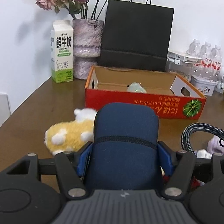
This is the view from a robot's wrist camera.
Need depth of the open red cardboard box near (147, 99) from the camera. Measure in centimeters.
About 39.6 centimetres.
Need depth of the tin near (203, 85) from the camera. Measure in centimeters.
It's roughly 60.8 centimetres from the lens.
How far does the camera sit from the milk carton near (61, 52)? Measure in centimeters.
Around 55.1 centimetres.
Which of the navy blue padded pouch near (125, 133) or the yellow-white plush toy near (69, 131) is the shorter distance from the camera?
the navy blue padded pouch
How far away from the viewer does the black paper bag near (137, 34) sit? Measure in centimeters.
It's roughly 56.0 centimetres from the lens.
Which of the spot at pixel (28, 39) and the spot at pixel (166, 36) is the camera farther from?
The spot at pixel (28, 39) is more distant.
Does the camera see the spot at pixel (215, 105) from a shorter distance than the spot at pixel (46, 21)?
Yep
